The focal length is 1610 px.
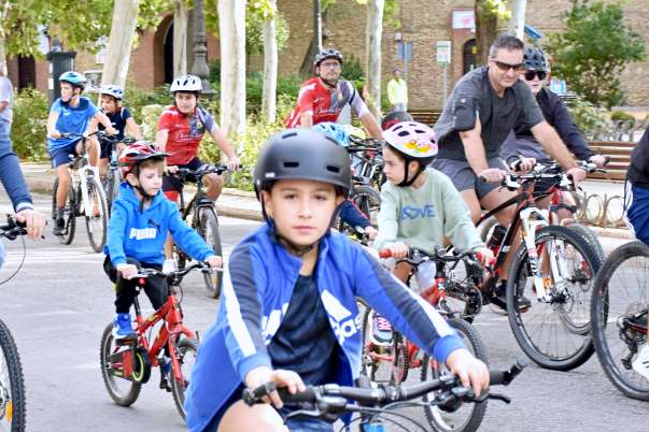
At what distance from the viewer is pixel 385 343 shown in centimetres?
795

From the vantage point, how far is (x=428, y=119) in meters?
46.7

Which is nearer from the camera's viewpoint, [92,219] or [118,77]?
[92,219]

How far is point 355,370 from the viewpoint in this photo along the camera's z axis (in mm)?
3984

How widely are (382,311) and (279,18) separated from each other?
4946 cm

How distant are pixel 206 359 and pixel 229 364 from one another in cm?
8

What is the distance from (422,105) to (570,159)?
157 feet

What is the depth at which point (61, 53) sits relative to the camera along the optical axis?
31716 mm

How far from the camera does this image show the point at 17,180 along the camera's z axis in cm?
738

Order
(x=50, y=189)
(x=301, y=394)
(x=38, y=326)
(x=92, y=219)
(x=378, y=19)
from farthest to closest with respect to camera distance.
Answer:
(x=378, y=19)
(x=50, y=189)
(x=92, y=219)
(x=38, y=326)
(x=301, y=394)

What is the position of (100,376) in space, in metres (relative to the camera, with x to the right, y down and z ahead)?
(-1.32, 0.95, 9.44)

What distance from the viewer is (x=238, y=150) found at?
2439cm

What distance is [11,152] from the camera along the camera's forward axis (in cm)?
744

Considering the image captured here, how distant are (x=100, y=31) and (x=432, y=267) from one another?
45.1 metres

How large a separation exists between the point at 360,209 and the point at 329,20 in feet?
150

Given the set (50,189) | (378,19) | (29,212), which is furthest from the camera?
(378,19)

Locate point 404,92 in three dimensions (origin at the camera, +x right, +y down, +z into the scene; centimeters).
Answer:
(203, -316, 4164)

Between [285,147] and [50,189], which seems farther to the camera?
[50,189]

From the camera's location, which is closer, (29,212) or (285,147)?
(285,147)

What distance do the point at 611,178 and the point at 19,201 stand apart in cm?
1738

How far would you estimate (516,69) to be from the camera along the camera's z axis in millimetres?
9893

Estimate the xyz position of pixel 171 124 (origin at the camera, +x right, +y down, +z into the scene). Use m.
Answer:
(-1.28, -0.77, 13.51)

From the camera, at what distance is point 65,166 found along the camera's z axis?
56.2ft
